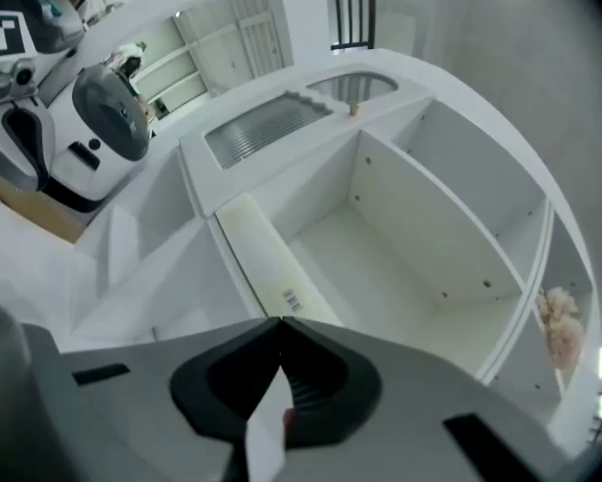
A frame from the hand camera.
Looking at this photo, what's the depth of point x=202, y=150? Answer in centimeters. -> 29.1 cm
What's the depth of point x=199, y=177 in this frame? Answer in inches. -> 10.2 in
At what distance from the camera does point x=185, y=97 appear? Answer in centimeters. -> 368.2 cm
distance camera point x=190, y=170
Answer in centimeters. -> 27.0 cm
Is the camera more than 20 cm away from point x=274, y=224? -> yes
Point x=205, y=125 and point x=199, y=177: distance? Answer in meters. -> 0.200 m
